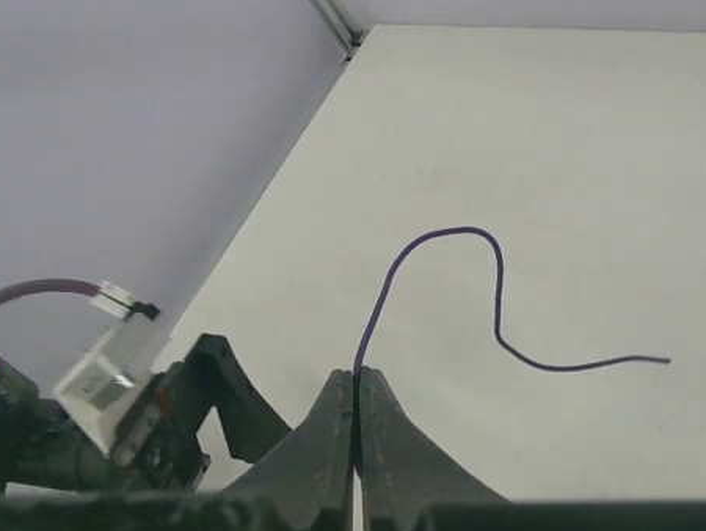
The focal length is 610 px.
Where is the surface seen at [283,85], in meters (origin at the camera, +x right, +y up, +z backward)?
(-0.107, 0.276, -0.966)

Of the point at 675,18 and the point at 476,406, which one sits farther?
the point at 675,18

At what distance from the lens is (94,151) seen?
0.79m

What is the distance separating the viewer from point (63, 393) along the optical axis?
0.31m

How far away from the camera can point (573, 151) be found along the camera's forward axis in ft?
2.14

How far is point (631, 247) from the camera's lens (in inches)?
22.23

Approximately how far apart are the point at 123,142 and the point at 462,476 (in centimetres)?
82.0

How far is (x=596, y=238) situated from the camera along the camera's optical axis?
588mm

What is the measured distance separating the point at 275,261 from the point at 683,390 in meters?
0.51

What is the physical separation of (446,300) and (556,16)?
1.219 feet

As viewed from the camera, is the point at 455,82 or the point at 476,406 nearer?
the point at 476,406

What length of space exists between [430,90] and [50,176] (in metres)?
0.49

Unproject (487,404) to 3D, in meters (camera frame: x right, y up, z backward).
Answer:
(0.125, -0.130, -0.562)

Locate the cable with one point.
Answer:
(499, 264)

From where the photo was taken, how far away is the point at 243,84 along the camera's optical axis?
919 mm

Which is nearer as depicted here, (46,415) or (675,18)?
(46,415)

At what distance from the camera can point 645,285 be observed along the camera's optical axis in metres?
0.54

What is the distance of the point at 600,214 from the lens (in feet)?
1.96
